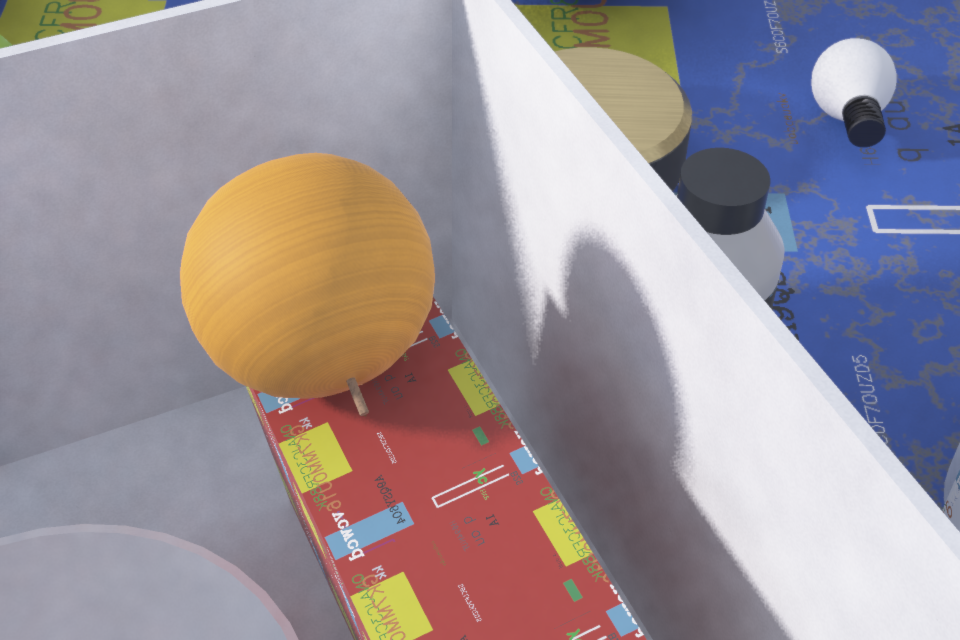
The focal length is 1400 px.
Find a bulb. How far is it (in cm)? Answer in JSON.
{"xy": [855, 87], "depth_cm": 62.5}
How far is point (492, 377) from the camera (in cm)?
53.3
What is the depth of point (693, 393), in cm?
37.4
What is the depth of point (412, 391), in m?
0.395
